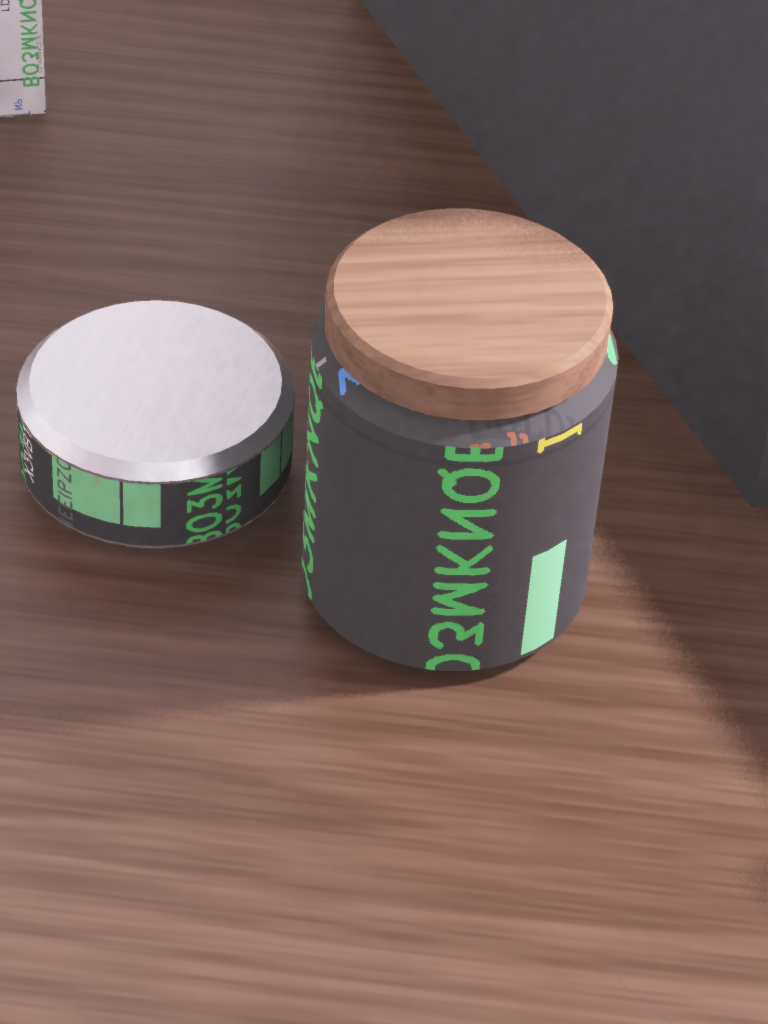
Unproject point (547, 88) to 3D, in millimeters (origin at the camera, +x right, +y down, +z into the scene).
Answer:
(55, -143, 921)

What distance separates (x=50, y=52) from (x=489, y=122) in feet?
0.569

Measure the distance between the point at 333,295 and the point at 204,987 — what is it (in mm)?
189

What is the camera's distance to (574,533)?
77.4 cm

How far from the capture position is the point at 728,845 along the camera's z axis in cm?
75.3

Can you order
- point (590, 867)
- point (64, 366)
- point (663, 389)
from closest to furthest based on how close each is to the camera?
point (590, 867) → point (64, 366) → point (663, 389)

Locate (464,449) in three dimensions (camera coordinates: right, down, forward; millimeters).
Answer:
(22, -17, 730)

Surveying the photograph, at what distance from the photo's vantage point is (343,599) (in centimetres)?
78.7

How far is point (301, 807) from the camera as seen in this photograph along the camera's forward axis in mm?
755

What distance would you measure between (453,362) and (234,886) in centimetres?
15.3

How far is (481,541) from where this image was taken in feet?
2.474

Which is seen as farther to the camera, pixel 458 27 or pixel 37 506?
pixel 458 27

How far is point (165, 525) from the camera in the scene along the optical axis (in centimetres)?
81.7

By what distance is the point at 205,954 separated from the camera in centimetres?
71.6

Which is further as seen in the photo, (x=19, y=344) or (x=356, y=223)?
(x=356, y=223)

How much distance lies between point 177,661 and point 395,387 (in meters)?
0.120

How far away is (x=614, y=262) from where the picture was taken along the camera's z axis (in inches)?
35.65
